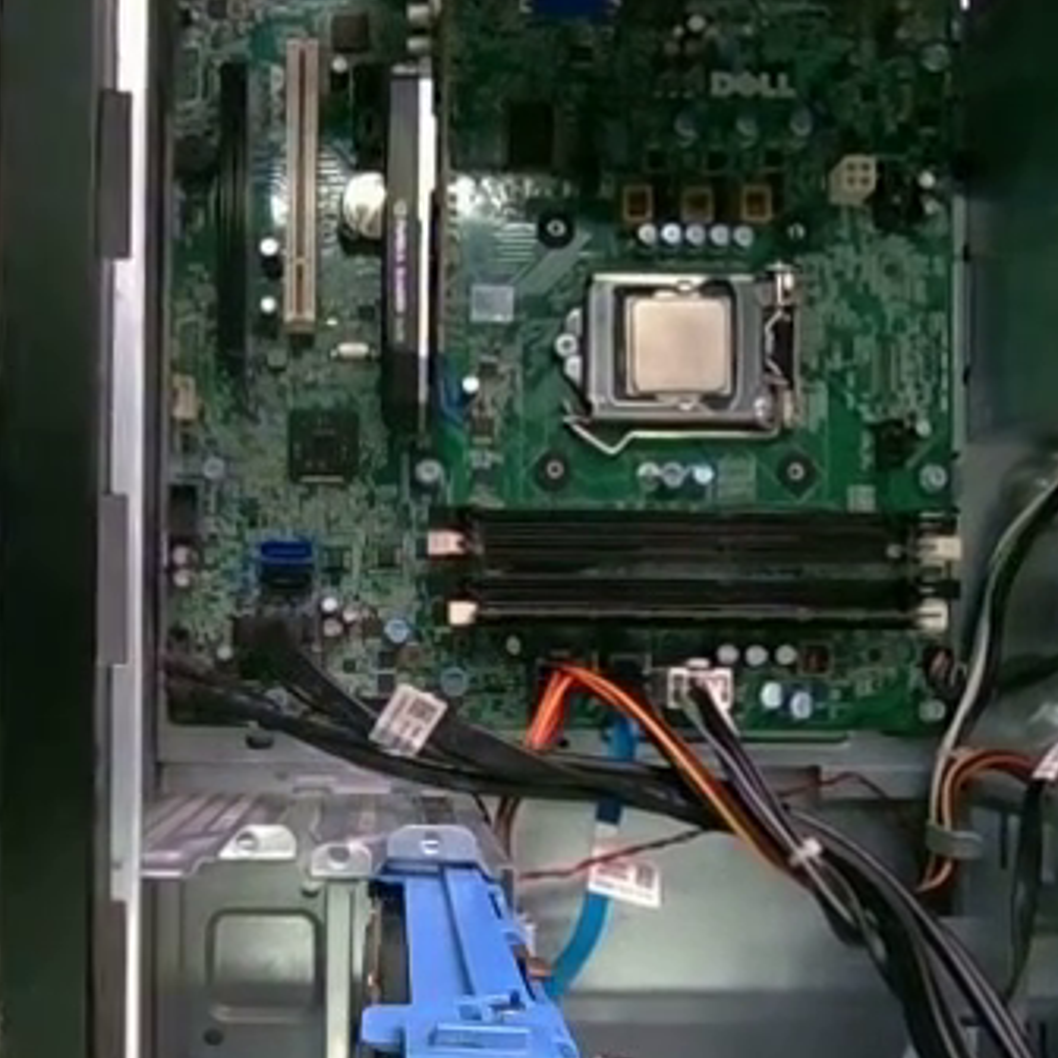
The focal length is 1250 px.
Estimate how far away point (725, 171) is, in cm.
38.4
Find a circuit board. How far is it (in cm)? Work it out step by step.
Pixel: (672, 136)
Opposite edges: (173, 333), (953, 349)
Size in pixels = sqrt((953 - 173)^2 + (349 - 333)^2) = 780 px
Physical size ≈ 24.2 cm
Distance = focal length * physical size / size in pixels = 1250 * 24.2 / 780 = 38.8 cm
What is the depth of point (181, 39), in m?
0.384
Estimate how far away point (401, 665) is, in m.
0.382
